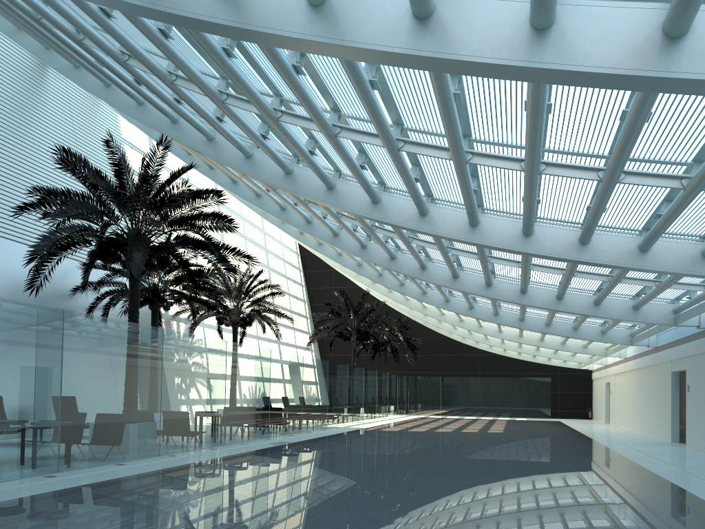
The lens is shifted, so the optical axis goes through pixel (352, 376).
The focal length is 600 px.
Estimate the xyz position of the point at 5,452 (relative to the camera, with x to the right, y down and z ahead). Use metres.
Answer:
(-5.01, 1.10, 8.65)

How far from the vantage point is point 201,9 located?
5458 millimetres

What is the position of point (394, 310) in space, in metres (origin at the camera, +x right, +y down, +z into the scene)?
(2.97, -4.70, 42.80)

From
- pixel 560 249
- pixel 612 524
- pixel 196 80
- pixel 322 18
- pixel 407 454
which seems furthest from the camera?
pixel 407 454

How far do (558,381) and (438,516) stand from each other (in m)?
35.1

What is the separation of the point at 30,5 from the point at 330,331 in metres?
21.8

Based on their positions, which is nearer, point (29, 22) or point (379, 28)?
point (379, 28)

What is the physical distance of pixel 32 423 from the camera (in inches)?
360

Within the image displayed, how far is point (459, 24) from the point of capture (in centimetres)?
483

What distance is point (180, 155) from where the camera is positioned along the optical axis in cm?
1943

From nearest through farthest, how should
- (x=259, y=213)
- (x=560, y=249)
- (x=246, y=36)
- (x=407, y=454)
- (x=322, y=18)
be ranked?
1. (x=322, y=18)
2. (x=246, y=36)
3. (x=560, y=249)
4. (x=407, y=454)
5. (x=259, y=213)

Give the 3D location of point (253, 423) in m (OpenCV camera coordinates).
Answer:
(-2.78, 1.33, 16.78)

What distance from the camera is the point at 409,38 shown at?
4.94 m

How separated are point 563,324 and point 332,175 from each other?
1323 centimetres

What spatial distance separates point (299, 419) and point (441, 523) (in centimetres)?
1411

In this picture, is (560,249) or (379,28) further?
(560,249)

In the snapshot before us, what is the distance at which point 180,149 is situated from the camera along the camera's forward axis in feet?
63.8

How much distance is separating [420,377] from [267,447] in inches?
1039

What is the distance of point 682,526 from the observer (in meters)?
6.65

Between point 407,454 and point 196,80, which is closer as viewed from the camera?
point 196,80

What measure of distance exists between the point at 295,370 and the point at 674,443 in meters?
12.2

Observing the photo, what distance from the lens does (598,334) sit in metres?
21.6

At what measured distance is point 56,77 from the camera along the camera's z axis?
21227 millimetres
